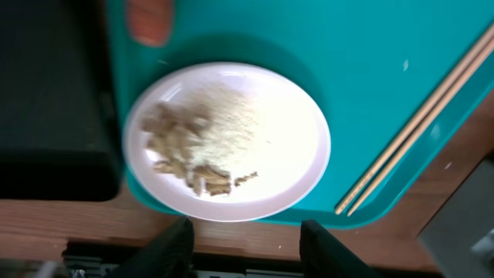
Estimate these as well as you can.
Q1. How far off is the plate at (294, 161) from whoever took this picture?
A) 142mm
B) 255mm
C) 79mm
A1. B

Q2. Find the real distance, not the image one, between the plate at (294, 161) and the teal tray at (367, 52).
A) 448mm
B) 118mm
C) 230mm
D) 61mm
A2. B

Q3. The plate at (294, 161) width?
A) 95mm
B) 182mm
C) 345mm
D) 657mm
A3. B

